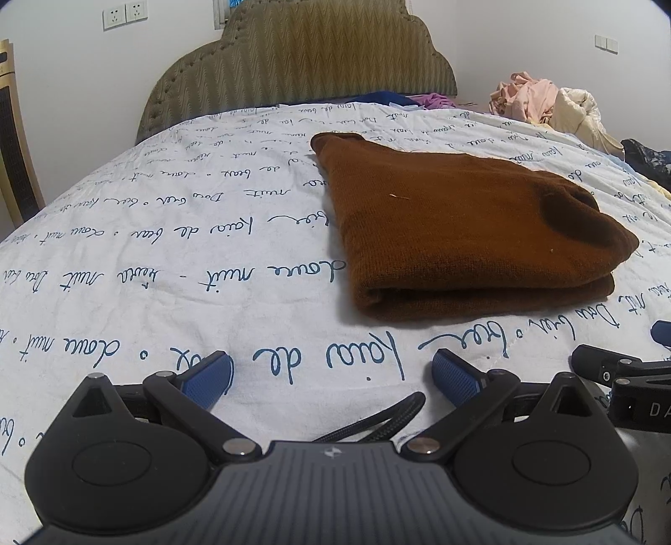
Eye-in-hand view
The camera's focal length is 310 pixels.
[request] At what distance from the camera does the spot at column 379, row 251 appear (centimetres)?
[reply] 16.2cm
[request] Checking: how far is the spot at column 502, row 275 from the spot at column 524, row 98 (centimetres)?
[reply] 104.7cm
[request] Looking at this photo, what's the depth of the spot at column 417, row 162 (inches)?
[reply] 11.5in
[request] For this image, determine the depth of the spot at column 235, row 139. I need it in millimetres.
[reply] 454mm
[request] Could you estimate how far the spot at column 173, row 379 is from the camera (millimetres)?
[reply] 97mm
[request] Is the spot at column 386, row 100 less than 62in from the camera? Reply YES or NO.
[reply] YES
